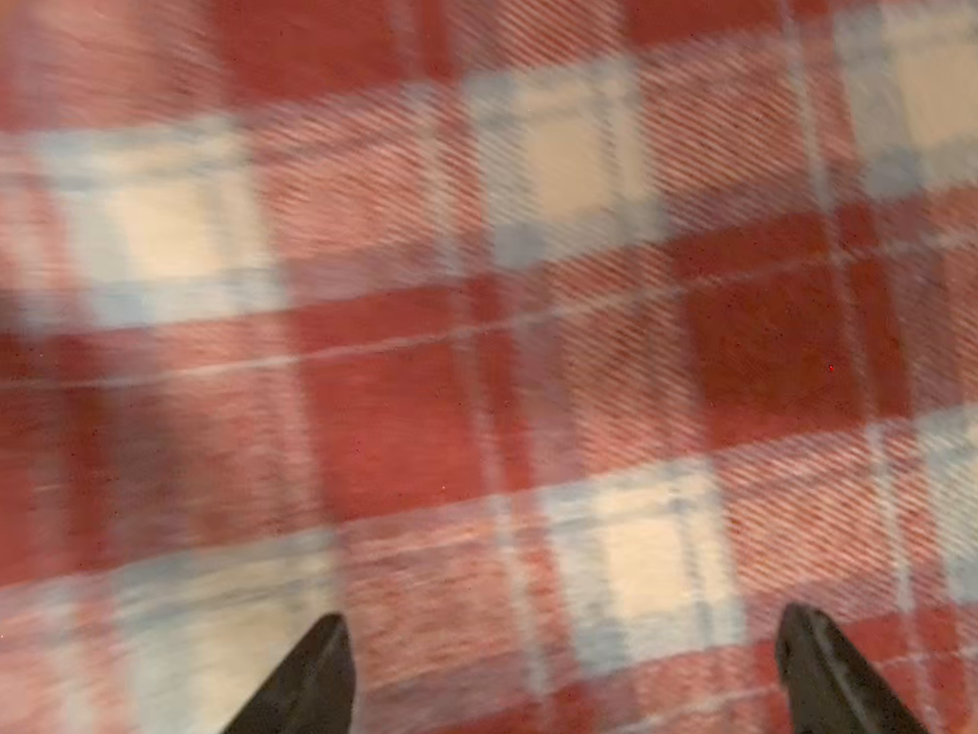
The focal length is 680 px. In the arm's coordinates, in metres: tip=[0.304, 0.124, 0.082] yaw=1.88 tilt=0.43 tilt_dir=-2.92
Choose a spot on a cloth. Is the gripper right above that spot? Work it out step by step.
Cloth: at (624, 193)
Spot straight below the gripper: (578, 472)
Error right in the picture: about 0.012 m
Error up in the picture: about 0.068 m
Picture right, in the arm's axes = (cos(yaw), sin(yaw)) = (cos(1.88), sin(1.88)) = (-0.304, 0.953)
Picture up, in the arm's axes = (-sin(yaw), cos(yaw)) = (-0.953, -0.304)
Move = error right * picture right + error up * picture up = 0.012 * (-0.304, 0.953) + 0.068 * (-0.953, -0.304) = (-0.068, -0.009) m
Goal = tip + move = (0.304, 0.124) + (-0.068, -0.009) = (0.236, 0.115) m
Distance to move = sqrt((-0.068)^2 + (-0.009)^2) = 0.069 m
Lined up (within 0.02 m)? 0.069 >= 0.02, so no
